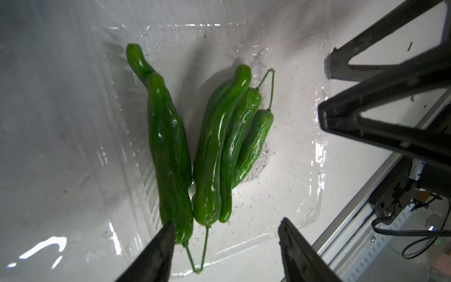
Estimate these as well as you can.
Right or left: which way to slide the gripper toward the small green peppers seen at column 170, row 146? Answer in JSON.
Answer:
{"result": "left"}
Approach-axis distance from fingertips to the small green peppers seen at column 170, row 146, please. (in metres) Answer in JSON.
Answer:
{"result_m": 0.028}
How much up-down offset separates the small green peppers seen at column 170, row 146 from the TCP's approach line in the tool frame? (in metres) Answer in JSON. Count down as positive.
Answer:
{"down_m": -0.037}
